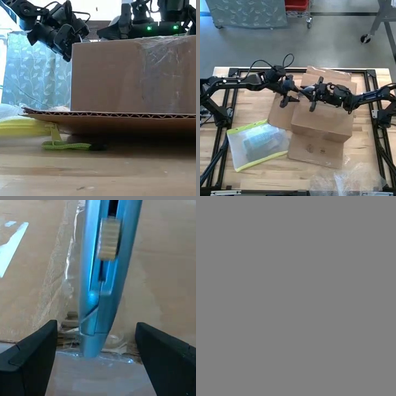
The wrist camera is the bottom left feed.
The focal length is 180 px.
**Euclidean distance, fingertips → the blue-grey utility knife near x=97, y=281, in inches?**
1.7

